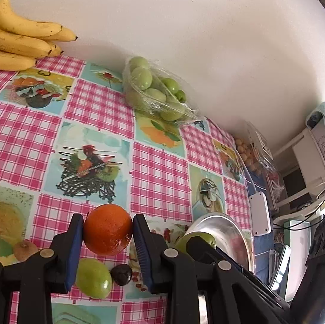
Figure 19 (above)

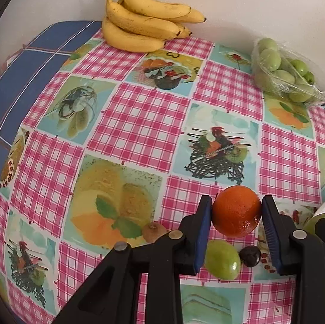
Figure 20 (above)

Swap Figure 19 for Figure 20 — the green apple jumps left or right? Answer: Right.
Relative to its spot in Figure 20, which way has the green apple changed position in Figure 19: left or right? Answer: Left.
